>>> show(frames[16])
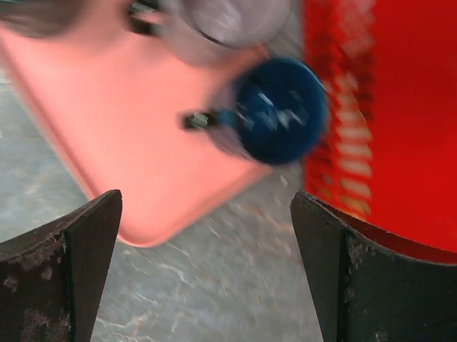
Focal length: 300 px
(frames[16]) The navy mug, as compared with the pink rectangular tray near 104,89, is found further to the right in the image.
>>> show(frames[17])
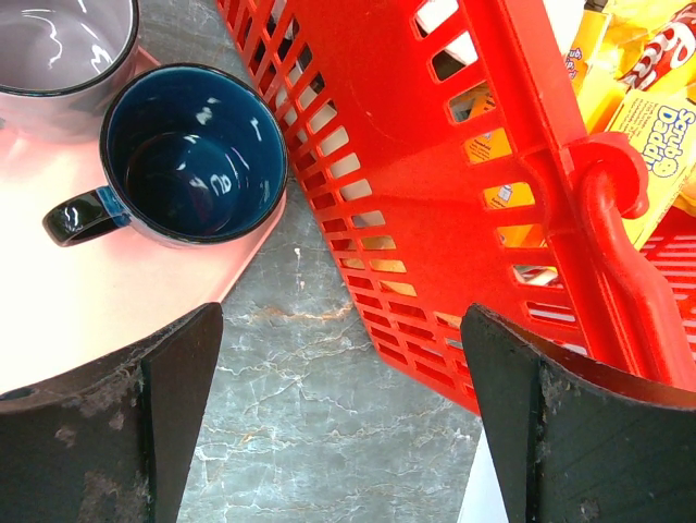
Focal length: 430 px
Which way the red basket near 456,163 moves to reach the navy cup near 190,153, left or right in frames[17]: left.
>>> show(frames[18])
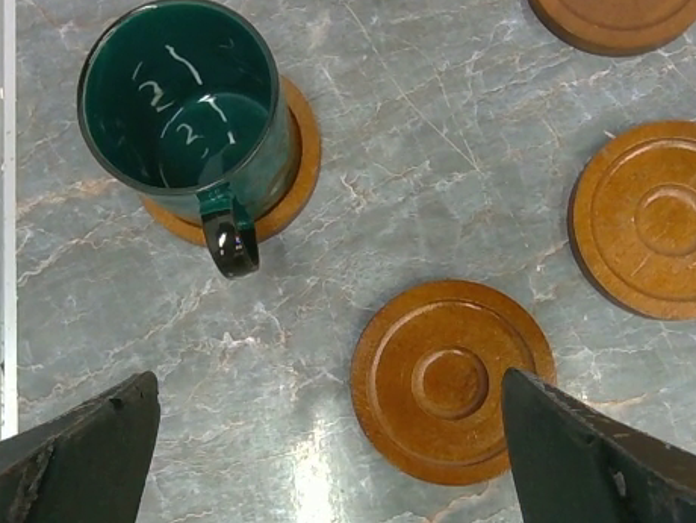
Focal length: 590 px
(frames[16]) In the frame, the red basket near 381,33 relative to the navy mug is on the right.
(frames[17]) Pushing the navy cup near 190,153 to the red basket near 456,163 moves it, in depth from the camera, closer
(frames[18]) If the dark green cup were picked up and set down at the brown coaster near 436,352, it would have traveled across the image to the right.
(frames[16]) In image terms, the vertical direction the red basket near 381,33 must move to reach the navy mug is down.
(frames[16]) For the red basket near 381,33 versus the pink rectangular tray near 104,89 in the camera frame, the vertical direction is up.
